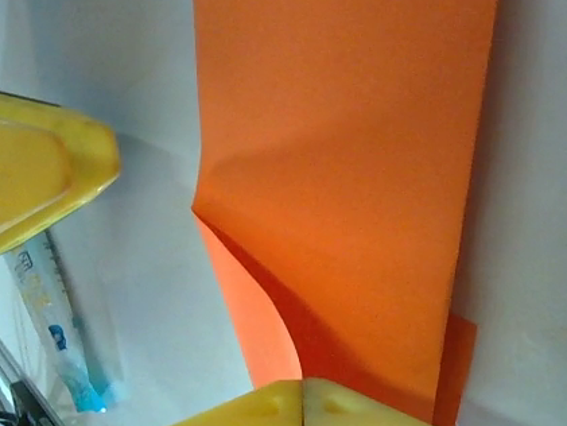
* **the spot at pixel (189, 321) observed depth:** 0.200 meters
* **est. distance the spot at pixel (98, 185) to the spot at pixel (42, 175):** 0.037 meters
* **the spot at pixel (98, 185) depth:** 0.160 meters
* **camera-nearest of the spot at pixel (187, 155) and the spot at pixel (42, 175):** the spot at pixel (42, 175)
* **the spot at pixel (560, 314) depth:** 0.090 meters
* **the spot at pixel (427, 18) to the spot at pixel (364, 270) straight line:** 0.055 meters
